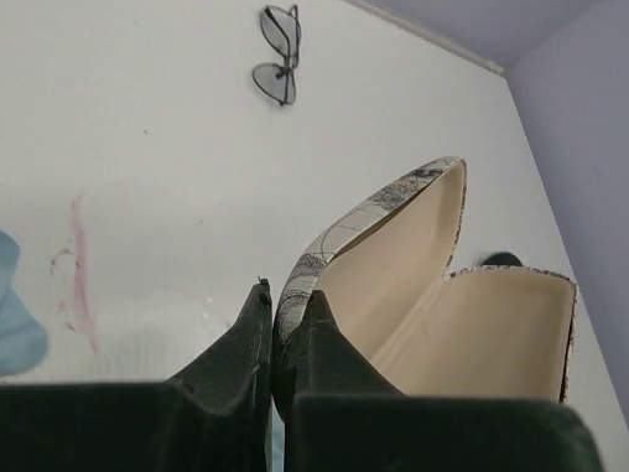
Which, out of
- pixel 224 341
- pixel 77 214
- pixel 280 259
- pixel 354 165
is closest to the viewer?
pixel 224 341

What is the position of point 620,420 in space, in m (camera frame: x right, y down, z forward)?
(0.440, 0.265, 0.686)

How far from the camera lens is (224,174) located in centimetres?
42.8

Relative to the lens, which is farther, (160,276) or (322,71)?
(322,71)

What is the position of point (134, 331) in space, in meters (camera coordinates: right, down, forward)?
(-0.124, 0.066, 0.333)

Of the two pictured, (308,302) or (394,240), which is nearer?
(308,302)

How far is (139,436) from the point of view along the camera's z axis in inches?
1.26

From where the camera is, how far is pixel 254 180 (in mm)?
445

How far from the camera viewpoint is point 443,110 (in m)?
0.70

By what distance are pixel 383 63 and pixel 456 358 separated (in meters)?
0.54

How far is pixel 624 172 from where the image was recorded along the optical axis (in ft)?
2.43

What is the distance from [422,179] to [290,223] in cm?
28.4

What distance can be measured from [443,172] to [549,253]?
636mm

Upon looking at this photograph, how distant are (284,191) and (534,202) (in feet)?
1.60

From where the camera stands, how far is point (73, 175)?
348 millimetres

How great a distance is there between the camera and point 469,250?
61.0cm

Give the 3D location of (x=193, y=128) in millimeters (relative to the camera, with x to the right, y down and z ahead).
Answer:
(-106, -94, 426)

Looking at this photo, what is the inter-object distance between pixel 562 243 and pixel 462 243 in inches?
10.80

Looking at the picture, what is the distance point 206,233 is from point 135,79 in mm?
145

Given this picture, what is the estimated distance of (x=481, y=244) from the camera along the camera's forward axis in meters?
0.63

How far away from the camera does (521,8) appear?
2.545 ft

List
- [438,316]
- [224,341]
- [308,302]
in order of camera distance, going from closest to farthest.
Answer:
[224,341]
[308,302]
[438,316]
